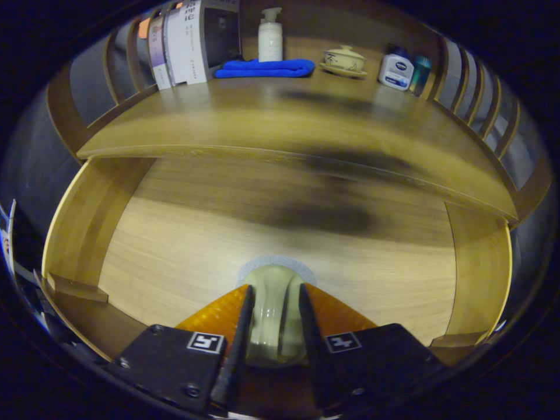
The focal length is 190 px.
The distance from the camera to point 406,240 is 0.189 metres.
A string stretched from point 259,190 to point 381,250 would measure 0.162 metres.
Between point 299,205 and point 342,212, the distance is 0.050 metres.
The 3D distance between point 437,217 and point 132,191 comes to 0.459 metres.
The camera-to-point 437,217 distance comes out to 0.207 metres.
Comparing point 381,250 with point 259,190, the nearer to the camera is point 381,250.
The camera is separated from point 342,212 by 0.208 metres.
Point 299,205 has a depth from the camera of 0.211 metres.
